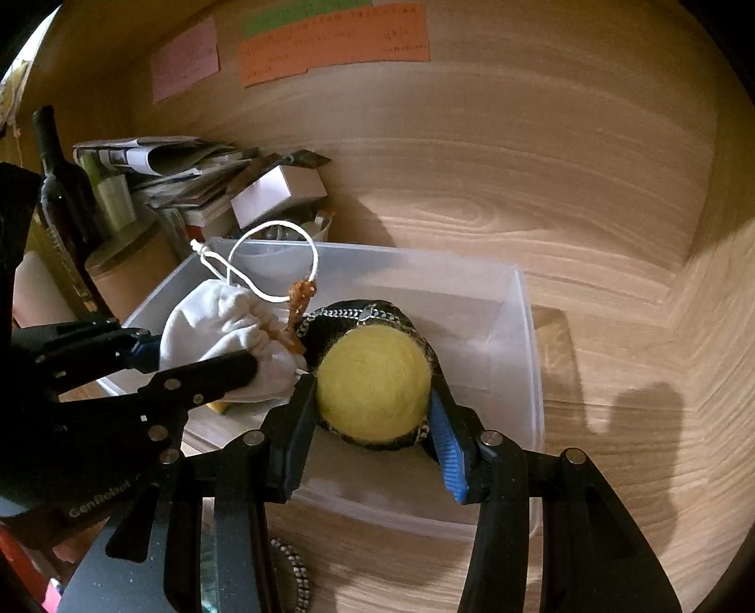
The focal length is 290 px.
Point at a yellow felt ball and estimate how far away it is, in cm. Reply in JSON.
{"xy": [373, 377], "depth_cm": 10.3}
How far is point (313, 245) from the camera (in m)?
0.203
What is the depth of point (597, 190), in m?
0.192
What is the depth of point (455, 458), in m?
0.075
